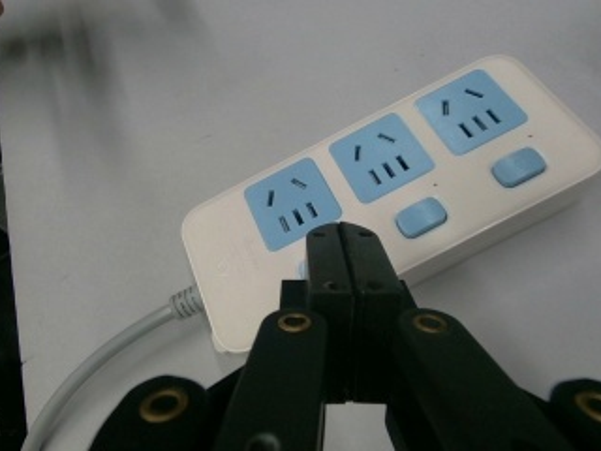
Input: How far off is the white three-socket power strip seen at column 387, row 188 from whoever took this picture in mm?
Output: That's 165 mm.
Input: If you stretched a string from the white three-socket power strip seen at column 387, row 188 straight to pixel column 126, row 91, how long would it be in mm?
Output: Close to 201 mm.
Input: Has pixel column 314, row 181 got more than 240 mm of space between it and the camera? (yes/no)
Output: No
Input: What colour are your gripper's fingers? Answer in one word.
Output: Black
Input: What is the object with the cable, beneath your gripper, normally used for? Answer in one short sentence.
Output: It is used to supply electricity to several plugged-in devices.
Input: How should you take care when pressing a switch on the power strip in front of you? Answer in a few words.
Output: Press gently with closed fingertips.
